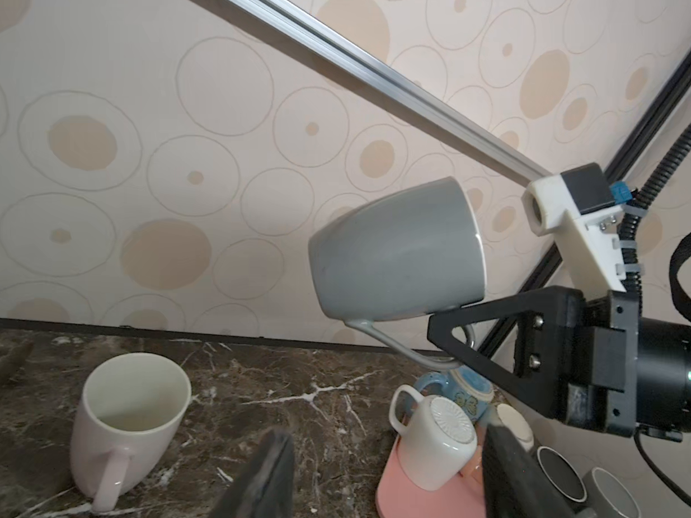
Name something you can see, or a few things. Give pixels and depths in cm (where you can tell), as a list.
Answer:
- small white mug (436, 439): 50.0 cm
- pale pink glazed mug (128, 423)
- salmon-pink flat tray (413, 504): 50.7 cm
- grey ceramic mug (395, 253): 21.5 cm

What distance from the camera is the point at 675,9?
587 millimetres

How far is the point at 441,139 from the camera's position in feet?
1.897

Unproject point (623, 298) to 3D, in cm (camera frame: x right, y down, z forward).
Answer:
(14.0, 1.9, 17.5)

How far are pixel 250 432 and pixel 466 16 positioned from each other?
579 millimetres

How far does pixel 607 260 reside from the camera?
22.2cm

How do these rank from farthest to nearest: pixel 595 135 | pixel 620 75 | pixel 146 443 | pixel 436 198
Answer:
pixel 595 135 > pixel 620 75 > pixel 146 443 > pixel 436 198

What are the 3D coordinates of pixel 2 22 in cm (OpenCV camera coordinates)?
(-30.1, -19.8, 35.8)

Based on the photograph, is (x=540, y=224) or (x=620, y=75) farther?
(x=620, y=75)

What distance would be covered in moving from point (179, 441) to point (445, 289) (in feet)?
1.225

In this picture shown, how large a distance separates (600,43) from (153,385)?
2.576 ft

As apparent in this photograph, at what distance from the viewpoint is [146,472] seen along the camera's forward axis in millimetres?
376

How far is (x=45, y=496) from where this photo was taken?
0.364 metres

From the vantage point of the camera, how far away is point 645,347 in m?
0.189

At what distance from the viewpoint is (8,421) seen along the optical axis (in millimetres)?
398

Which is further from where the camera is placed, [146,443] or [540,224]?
[146,443]

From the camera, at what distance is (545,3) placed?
50.2 cm

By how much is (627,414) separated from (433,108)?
433mm
